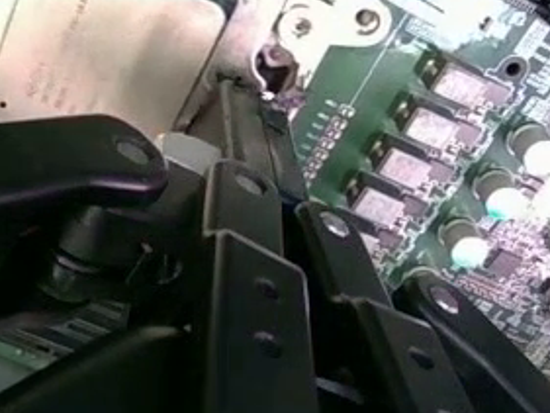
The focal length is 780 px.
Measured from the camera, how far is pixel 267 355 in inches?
3.21

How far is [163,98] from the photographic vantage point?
15.4cm

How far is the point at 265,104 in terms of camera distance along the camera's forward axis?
153mm

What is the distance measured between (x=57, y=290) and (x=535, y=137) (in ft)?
0.347

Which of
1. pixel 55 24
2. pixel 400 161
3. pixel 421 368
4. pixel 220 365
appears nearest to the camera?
pixel 220 365

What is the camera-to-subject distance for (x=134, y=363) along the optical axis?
8.1 cm

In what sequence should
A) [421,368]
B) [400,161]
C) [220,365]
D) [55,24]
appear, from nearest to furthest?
[220,365] < [421,368] < [55,24] < [400,161]

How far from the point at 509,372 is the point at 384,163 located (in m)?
0.063

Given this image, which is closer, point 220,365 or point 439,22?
point 220,365

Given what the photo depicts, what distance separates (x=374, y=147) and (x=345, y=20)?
29 mm

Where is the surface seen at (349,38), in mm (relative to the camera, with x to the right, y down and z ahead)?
(14, -33, 155)

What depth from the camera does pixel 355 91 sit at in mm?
163

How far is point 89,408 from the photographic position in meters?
0.073

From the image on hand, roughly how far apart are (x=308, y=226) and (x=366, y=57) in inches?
2.07

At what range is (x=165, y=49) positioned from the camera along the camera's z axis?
0.486 feet

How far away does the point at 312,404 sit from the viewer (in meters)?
0.078

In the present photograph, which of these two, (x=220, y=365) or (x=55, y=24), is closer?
(x=220, y=365)

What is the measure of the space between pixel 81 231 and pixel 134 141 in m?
0.017

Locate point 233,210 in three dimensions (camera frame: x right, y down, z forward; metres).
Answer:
(-0.006, 0.000, 0.109)

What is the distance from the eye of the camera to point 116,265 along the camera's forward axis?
0.107 meters

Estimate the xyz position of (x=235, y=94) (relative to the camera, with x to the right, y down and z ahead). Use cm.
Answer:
(-0.8, -2.2, 15.0)

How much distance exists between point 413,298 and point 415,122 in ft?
0.170

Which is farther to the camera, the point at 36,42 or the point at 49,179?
the point at 36,42
